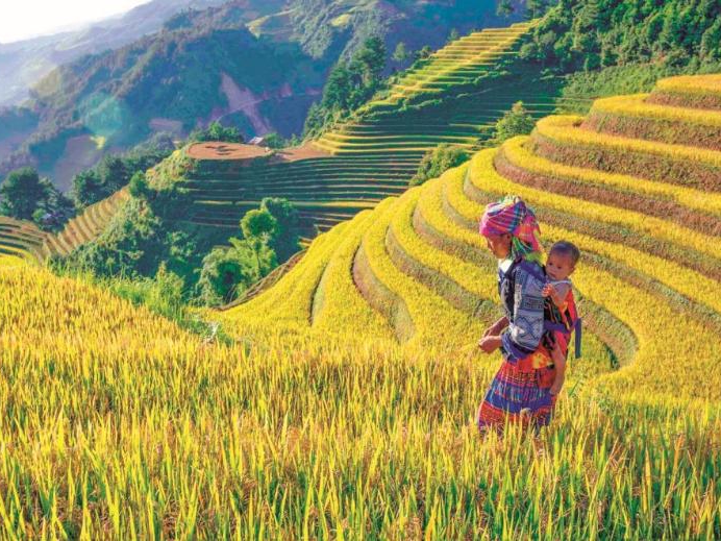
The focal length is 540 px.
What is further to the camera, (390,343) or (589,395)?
(390,343)

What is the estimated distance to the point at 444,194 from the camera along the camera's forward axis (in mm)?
20747

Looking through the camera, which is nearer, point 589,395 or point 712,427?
point 712,427

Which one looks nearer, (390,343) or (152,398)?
(152,398)

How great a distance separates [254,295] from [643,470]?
2278 centimetres

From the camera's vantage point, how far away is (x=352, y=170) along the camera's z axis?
52246 mm

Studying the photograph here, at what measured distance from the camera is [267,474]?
107 inches

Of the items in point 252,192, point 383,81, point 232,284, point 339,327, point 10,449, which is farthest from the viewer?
point 383,81

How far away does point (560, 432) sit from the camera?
339 cm

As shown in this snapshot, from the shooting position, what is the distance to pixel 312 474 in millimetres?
2813

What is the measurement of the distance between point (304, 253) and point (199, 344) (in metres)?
22.9

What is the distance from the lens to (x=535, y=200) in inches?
660

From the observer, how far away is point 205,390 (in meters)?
4.39

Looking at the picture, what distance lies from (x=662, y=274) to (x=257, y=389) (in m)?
12.0

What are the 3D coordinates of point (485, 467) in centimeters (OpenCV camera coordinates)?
(65, 103, 281)

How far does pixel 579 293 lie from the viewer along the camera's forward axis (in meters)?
13.5

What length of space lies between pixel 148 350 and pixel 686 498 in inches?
176

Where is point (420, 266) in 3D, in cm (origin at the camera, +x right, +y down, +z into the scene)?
(193, -13, 1726)

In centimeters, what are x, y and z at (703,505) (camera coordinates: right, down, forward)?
(153, 104, 236)

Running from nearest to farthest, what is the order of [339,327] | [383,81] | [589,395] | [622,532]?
[622,532]
[589,395]
[339,327]
[383,81]

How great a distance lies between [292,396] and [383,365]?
1.03 meters

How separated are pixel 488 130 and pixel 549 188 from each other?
36.2 m

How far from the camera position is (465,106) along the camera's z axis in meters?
55.6
